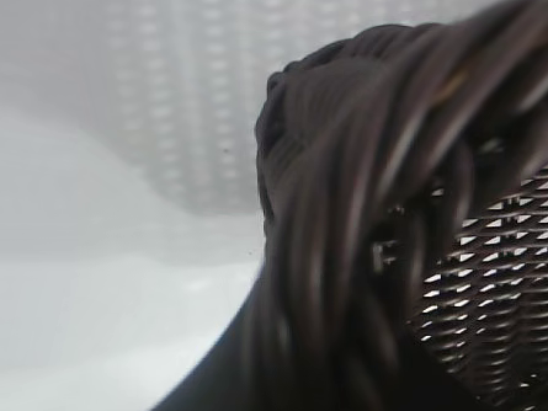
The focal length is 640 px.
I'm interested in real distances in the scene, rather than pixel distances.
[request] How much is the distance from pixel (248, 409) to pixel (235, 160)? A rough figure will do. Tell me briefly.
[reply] Straight-line distance, pixel (248, 409) to pixel (235, 160): 19 centimeters.
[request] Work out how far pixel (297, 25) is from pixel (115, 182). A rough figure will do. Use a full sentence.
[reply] Between pixel (297, 25) and pixel (115, 182), the distance is 9 centimeters.
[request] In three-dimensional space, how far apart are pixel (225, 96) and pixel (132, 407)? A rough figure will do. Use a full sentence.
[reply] The 3D distance between pixel (225, 96) and pixel (132, 407) comes to 14 centimeters.
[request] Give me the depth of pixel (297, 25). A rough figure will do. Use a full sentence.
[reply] The image puts pixel (297, 25) at a depth of 25 centimeters.
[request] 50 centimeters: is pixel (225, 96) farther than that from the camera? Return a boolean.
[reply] false
